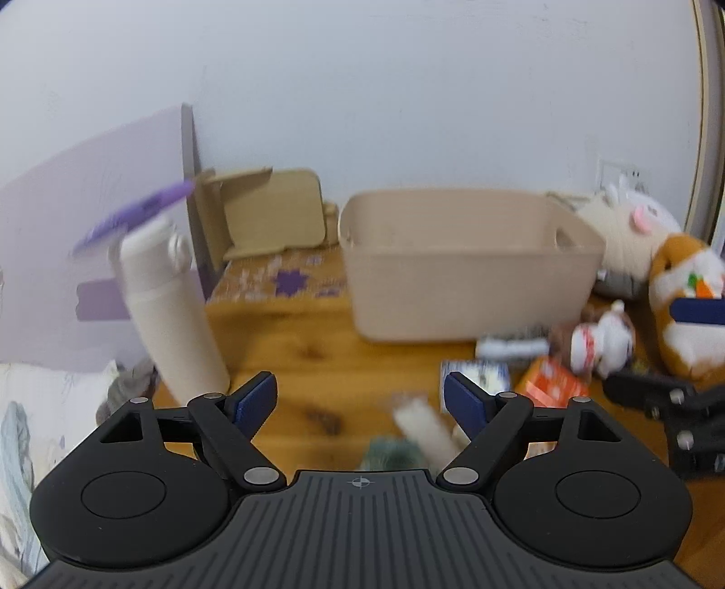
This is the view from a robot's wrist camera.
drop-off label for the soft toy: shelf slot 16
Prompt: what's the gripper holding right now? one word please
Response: nothing

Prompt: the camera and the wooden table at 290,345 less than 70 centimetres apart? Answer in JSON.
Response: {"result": true}

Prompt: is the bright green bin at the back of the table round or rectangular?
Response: the bin is actually beige, not bright green, and it's roughly rectangular.

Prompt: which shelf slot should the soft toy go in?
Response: shelf slot 16

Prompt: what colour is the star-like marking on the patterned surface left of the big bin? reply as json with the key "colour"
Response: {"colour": "purple"}

